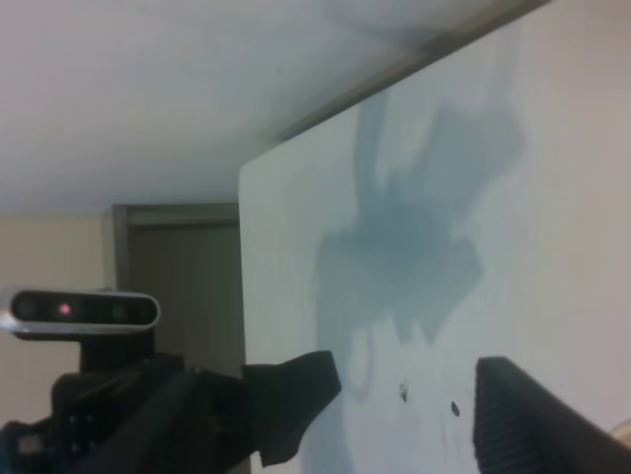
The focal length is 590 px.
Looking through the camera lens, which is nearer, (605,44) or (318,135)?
(605,44)

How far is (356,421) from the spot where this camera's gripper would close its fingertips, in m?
0.394

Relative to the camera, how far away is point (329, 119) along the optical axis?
0.528 meters

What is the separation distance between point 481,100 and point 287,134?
0.293 m

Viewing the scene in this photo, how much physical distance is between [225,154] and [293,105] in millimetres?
152

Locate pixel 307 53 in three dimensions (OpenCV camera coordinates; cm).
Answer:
(-0.5, -13.2, 42.2)

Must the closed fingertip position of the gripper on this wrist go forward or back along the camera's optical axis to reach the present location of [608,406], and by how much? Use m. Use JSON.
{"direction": "forward", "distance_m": 0.131}

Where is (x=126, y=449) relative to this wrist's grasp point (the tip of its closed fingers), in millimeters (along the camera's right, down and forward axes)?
(-32, 0, -32)

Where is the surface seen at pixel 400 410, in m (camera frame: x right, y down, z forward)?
(0.062, 0.120, 0.425)

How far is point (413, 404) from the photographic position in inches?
16.05

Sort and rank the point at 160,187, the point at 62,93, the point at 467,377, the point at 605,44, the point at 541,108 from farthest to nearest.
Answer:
1. the point at 160,187
2. the point at 62,93
3. the point at 467,377
4. the point at 541,108
5. the point at 605,44

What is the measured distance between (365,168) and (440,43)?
0.345ft

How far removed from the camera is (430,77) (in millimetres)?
371

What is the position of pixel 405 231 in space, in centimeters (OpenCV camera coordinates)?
(6.3, -0.7, 40.6)

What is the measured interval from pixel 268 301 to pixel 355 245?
0.806 feet

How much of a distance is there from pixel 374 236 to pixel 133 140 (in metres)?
0.266

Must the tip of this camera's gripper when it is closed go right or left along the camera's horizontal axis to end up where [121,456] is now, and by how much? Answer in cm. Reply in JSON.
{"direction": "left", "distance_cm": 3.2}

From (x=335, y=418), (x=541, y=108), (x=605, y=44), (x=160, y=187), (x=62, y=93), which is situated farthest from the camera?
(x=160, y=187)

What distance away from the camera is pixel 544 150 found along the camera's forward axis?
11.01 inches

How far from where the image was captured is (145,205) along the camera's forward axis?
929mm

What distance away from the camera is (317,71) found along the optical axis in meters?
0.454

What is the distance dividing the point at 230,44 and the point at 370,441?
0.315 m

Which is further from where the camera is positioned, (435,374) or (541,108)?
(435,374)

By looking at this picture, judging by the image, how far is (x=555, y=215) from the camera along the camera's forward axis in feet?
0.901

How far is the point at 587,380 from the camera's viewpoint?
261 mm

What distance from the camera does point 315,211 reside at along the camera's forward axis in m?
0.569

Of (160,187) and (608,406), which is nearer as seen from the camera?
(608,406)
